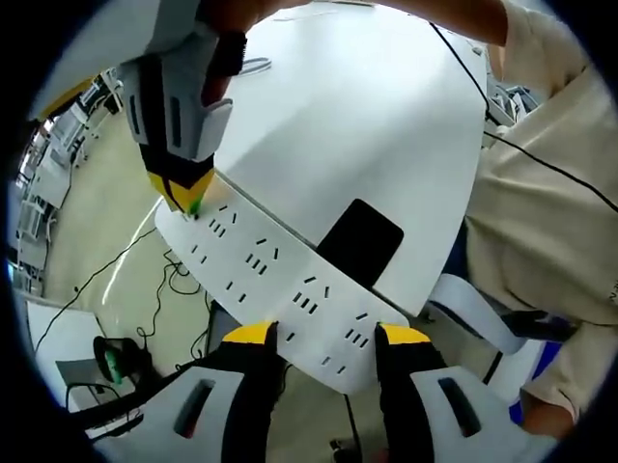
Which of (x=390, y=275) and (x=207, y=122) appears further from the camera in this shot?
(x=390, y=275)

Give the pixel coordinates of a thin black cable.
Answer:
(463, 68)

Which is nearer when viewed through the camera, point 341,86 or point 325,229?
point 325,229

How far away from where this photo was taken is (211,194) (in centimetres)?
14.3

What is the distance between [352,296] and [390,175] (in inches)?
4.40

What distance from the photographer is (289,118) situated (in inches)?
7.33

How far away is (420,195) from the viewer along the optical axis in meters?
0.17

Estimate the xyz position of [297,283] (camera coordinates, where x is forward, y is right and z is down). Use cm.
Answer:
(12.8, -1.6, 3.4)

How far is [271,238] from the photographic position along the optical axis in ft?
0.44

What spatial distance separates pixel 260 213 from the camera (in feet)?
0.46

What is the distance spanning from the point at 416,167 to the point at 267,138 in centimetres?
14.8

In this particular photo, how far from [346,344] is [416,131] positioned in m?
0.22

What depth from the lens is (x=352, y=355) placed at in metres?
0.12

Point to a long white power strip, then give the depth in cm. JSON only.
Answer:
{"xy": [270, 279], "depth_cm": 12.9}

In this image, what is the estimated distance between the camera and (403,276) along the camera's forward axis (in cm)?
14.7

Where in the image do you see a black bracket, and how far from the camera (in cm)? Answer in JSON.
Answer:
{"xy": [360, 240], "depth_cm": 15.2}

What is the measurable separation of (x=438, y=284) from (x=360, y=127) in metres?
0.24

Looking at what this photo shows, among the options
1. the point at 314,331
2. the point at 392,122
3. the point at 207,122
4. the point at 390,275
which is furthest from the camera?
the point at 392,122

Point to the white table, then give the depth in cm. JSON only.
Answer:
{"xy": [338, 117], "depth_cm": 19.0}

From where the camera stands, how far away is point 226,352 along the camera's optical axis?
7.0 cm

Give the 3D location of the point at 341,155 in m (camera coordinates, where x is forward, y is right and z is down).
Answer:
(0.174, 0.017, -0.068)
